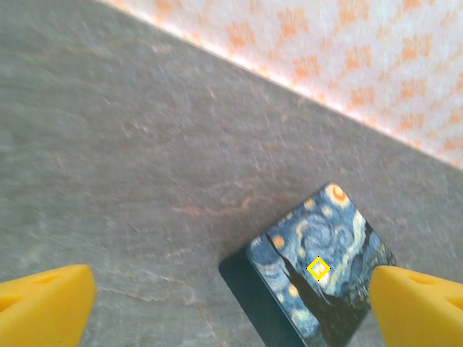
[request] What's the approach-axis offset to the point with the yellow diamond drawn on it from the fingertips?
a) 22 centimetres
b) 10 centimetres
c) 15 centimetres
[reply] c
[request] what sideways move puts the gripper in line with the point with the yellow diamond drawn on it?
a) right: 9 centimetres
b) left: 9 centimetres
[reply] a
